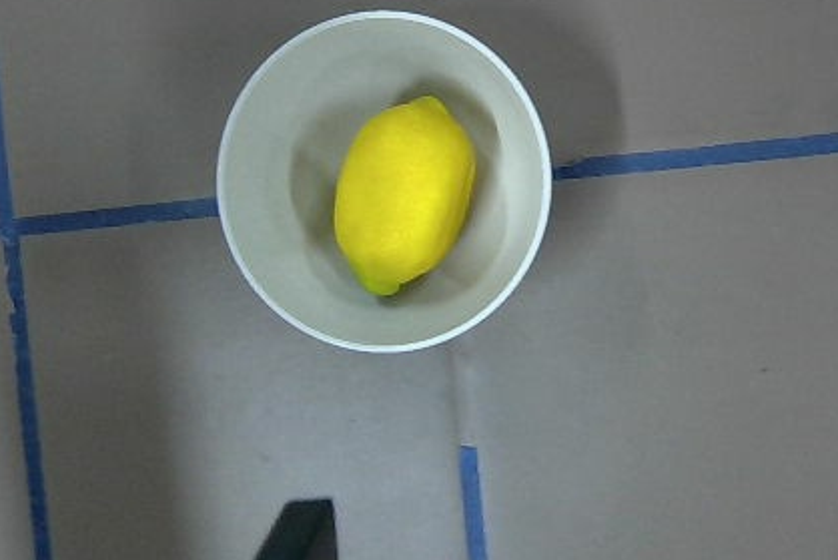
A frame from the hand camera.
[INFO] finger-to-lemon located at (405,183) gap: 11 inches
